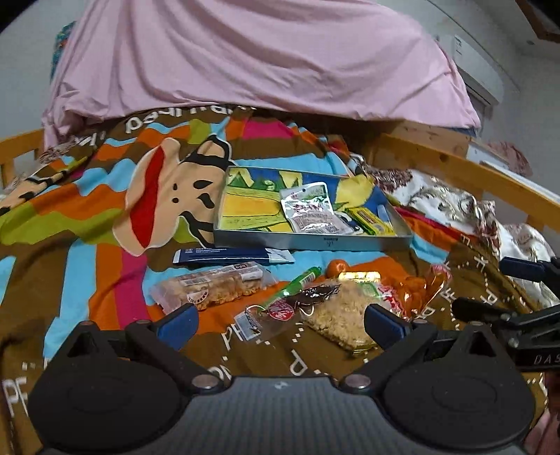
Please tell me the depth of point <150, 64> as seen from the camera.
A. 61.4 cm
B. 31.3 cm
A
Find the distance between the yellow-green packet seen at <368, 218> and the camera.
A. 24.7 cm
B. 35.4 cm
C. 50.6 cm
C
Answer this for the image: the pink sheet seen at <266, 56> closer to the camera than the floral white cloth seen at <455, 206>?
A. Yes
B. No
B
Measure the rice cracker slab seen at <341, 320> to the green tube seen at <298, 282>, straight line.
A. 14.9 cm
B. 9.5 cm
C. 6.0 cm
B
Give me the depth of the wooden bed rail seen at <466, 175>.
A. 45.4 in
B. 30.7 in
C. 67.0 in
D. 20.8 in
D
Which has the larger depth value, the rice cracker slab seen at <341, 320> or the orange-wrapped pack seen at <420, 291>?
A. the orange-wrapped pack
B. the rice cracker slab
A
